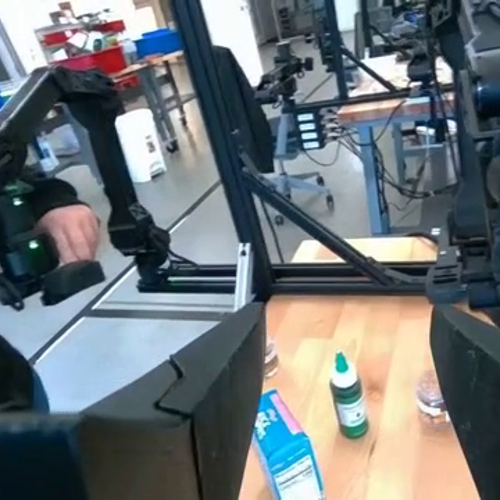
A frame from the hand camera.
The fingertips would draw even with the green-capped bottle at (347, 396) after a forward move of 31 cm.
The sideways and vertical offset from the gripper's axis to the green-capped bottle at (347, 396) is 3 cm right and 27 cm down.
